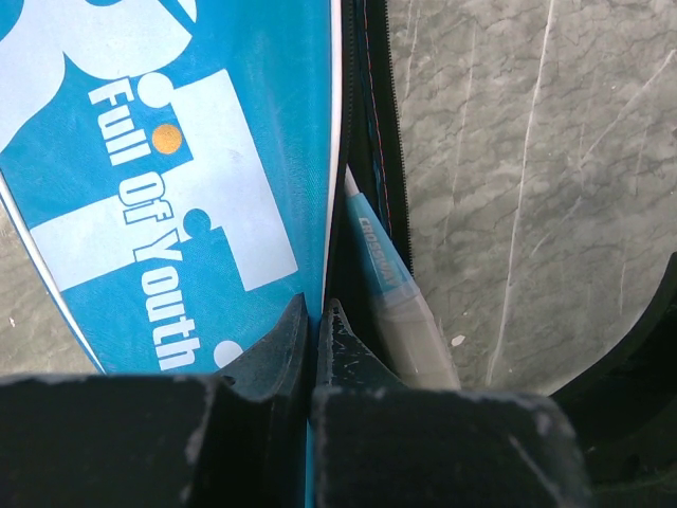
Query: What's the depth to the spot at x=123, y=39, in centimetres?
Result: 17.1
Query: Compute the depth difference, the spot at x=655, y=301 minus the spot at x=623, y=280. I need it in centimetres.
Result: -9.6
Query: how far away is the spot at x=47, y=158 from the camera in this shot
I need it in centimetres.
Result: 17.6
